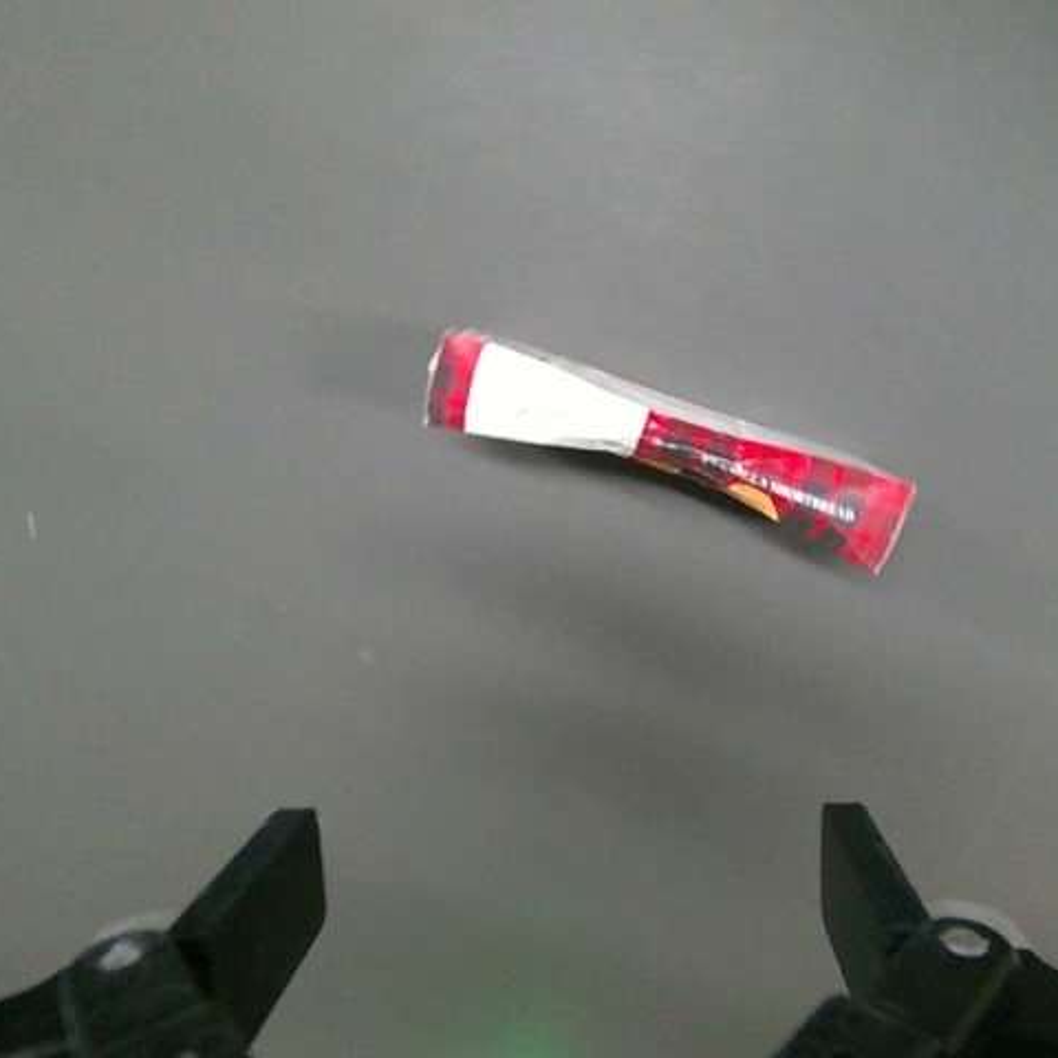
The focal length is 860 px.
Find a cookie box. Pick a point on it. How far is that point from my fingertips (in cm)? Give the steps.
Where the fingertips would meet: at (564, 814), depth ≈ 16.3 cm
Cookie box: at (666, 448), depth ≈ 35.4 cm
Forward = object depth − fingertip depth = 35.4 − 16.3 = 19.1 cm
Right of the fingertips ≈ 2.8 cm
Down from the fingertips ≈ -9.0 cm
Distance = √(forward² + right² + down²) = √(19.1² + 2.8² + (-9.0)²) = 21.3 cm
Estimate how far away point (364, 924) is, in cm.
55.1
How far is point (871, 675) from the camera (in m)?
0.495
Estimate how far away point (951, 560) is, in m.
0.476
